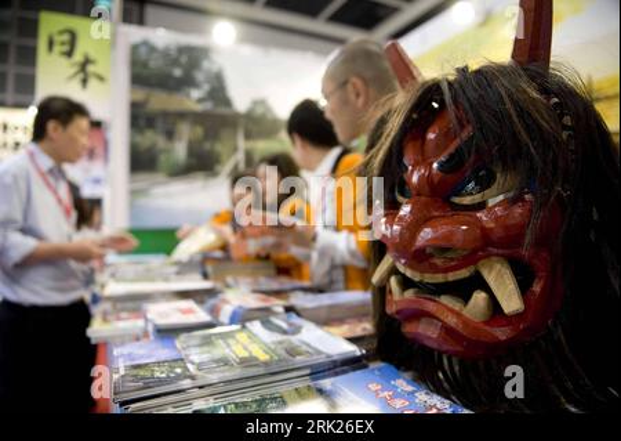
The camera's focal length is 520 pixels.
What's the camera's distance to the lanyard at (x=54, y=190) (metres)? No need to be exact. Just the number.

2.35

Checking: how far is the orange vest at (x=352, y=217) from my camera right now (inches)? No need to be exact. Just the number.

66

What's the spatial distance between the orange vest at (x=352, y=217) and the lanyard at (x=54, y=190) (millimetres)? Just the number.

1453

